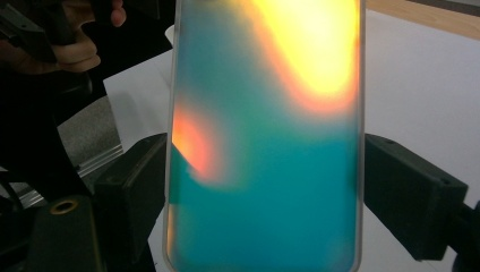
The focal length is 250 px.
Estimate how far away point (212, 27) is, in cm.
8.4
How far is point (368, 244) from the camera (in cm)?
21.2
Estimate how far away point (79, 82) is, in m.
0.33
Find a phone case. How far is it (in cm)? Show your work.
Pixel: (266, 141)
Edge pixels: (172, 135), (362, 136)
Apparent size = sqrt((362 - 172)^2 + (136 - 135)^2) = 190 px
Physical size ≈ 6.3 cm
Distance from the camera = focal length * physical size / apparent size = 250 * 6.3 / 190 = 8.3 cm
